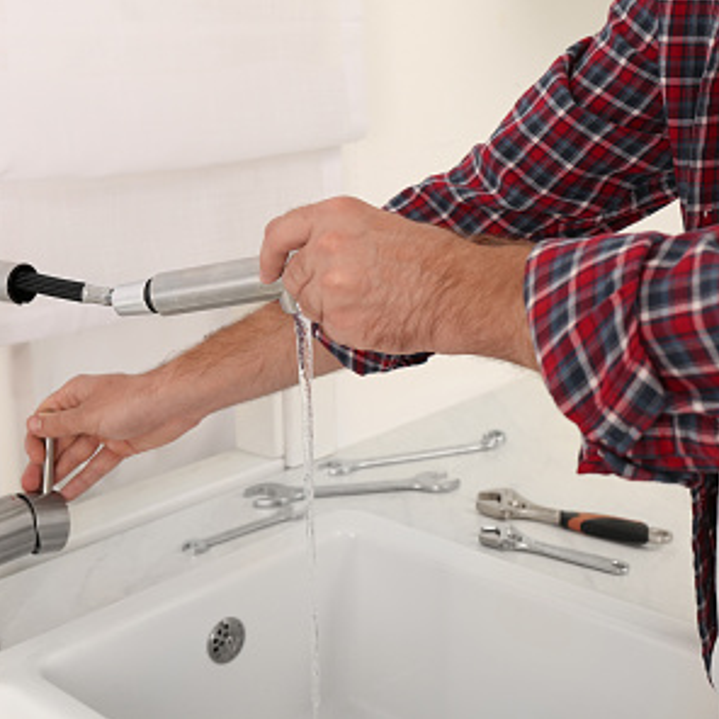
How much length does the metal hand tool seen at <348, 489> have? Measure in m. ~0.21 meters
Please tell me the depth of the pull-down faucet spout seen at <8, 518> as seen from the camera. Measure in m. ~1.54 meters
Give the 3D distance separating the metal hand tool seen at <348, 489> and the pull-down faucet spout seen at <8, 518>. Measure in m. ~0.44 meters
